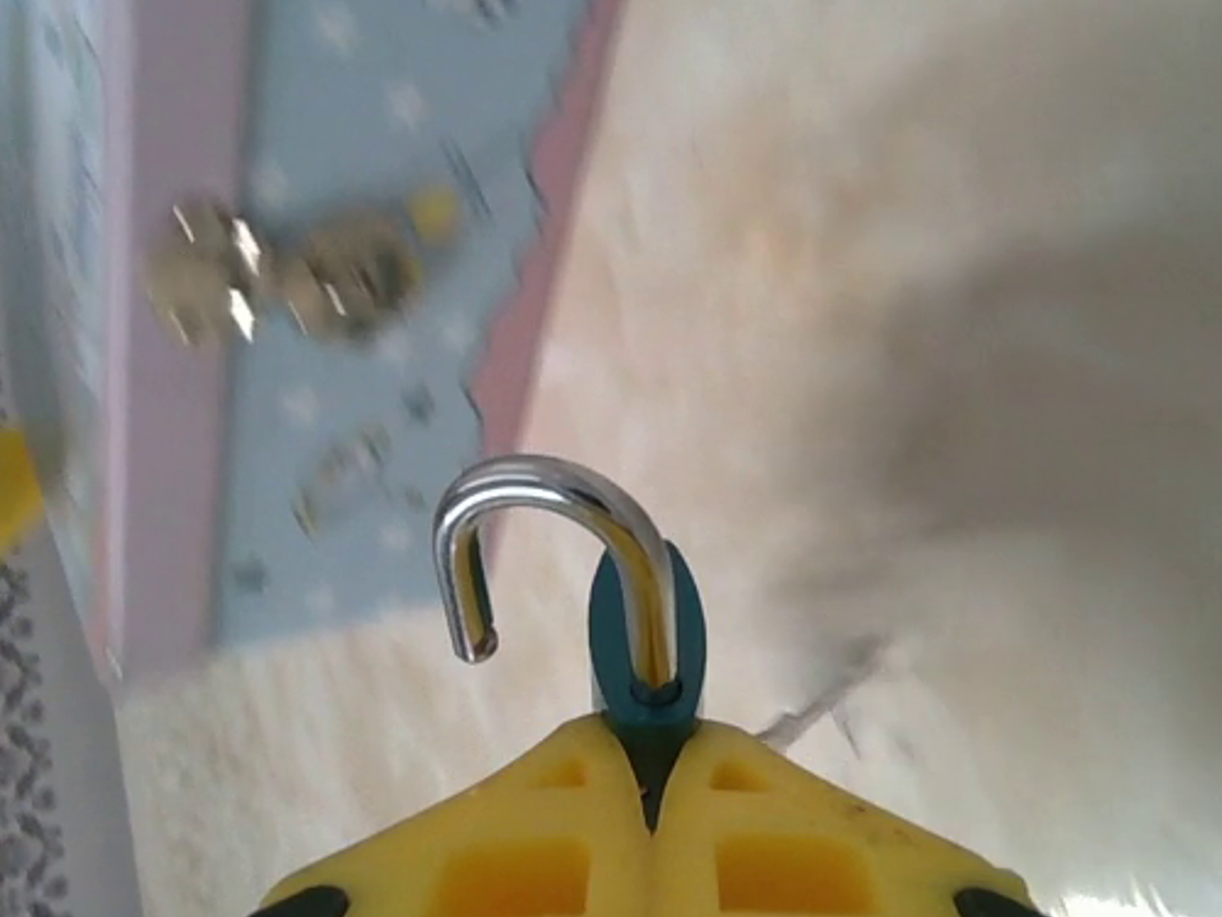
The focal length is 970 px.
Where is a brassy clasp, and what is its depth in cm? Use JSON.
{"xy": [284, 275], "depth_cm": 14.4}
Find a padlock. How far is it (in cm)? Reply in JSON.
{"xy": [646, 641], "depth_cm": 9.0}
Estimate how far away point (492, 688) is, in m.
0.215
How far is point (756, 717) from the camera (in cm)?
14.7
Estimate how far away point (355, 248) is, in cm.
14.9
